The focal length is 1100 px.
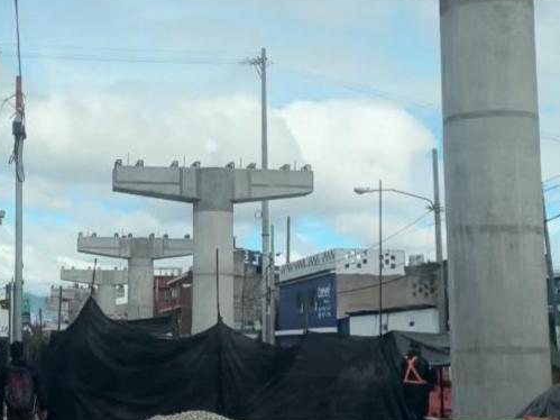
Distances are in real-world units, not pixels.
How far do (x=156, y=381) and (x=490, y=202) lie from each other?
20.4 ft

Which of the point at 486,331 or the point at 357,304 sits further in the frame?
the point at 357,304

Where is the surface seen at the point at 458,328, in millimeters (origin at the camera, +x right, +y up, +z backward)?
(2830, -1877, -17433)

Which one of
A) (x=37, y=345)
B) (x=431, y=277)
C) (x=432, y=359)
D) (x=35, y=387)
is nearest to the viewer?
(x=35, y=387)

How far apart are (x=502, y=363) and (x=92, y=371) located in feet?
22.0

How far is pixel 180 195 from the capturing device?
48620 millimetres

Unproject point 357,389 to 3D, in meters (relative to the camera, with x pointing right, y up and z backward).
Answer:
(1.32, -3.04, -18.69)

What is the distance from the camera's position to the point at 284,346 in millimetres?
18920

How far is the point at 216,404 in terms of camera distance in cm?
1807

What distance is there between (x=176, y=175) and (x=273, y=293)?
24.6 feet

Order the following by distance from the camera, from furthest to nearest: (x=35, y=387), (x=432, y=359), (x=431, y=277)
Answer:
(x=431, y=277), (x=432, y=359), (x=35, y=387)

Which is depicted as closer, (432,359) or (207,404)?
(207,404)

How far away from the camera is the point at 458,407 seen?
57.2 ft

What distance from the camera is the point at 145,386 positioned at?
18.2 metres

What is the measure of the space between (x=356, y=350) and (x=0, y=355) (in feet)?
21.9

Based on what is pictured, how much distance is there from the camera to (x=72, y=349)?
734 inches

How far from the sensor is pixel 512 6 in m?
17.4

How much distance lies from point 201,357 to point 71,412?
91.5 inches

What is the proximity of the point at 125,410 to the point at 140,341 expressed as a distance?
115 centimetres

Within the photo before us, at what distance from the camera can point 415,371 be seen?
1909cm

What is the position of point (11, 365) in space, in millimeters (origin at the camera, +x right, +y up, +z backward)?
(-4055, -2350, -16575)

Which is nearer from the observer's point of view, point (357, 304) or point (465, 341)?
point (465, 341)

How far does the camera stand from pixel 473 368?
17.1m
